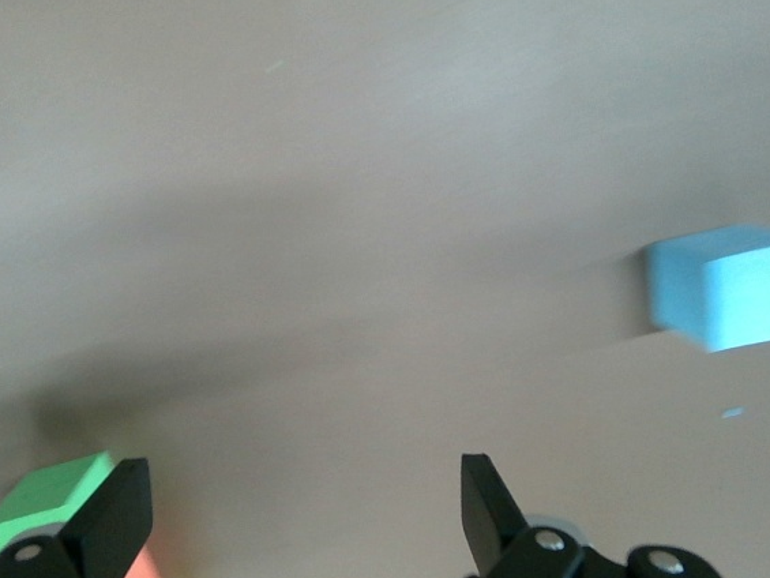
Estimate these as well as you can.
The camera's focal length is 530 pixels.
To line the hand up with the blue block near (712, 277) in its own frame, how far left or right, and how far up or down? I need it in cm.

Right 23.2 centimetres and up 4.0 centimetres

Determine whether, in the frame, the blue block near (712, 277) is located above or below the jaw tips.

Above

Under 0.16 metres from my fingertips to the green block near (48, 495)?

Nope

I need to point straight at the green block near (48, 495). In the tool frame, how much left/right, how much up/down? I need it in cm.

Left 18.0 centimetres and down 10.6 centimetres

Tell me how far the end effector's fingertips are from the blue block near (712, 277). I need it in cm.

27.9 centimetres

